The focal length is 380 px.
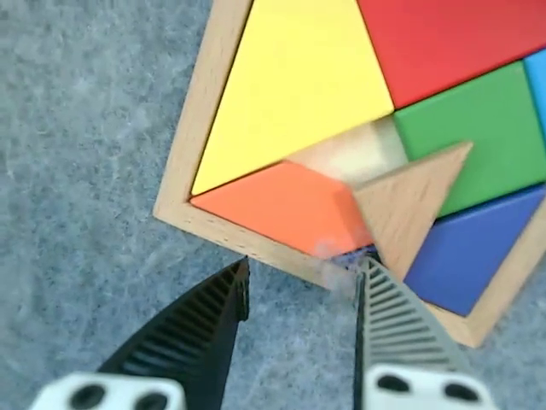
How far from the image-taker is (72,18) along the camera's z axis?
0.127 metres

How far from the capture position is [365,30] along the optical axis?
0.353 ft

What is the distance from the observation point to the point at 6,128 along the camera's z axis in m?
0.142

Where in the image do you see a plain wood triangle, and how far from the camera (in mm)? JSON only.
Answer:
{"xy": [409, 201], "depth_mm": 117}

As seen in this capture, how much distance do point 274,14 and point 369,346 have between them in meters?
0.092

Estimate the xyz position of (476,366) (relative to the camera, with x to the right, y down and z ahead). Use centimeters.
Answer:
(7.4, 5.9, 14.2)

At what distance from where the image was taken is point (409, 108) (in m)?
0.111

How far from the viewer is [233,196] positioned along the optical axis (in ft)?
0.435

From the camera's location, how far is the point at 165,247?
0.482 ft

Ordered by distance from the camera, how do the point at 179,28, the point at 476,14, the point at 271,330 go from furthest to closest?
the point at 271,330 → the point at 179,28 → the point at 476,14

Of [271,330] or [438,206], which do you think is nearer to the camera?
[438,206]

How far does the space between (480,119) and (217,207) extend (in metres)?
0.086

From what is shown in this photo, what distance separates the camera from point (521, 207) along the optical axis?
0.116 meters

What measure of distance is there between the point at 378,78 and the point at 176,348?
8.9cm

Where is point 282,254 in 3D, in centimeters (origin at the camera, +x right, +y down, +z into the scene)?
(0.3, 1.7, 13.6)

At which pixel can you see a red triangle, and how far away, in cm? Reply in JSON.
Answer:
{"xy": [452, 39], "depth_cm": 10.4}

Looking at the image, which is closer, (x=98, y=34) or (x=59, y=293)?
(x=98, y=34)

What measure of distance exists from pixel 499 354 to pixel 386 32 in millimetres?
118

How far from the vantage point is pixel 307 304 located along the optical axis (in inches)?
5.70

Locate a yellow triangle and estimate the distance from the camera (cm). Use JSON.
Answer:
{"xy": [299, 77], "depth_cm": 11.4}
